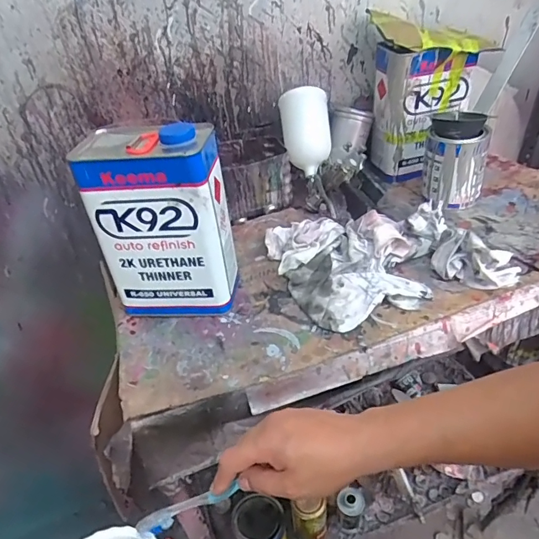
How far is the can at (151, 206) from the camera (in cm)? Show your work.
Edge pixels: (151, 124), (151, 315)
Physical size ~ 26.6 cm
Size in pixels = 315 - 124 = 191 px
Focal length ~ 440 px
Distance = focal length * physical size / size in pixels = 440 * 26.6 / 191 = 61.3 cm
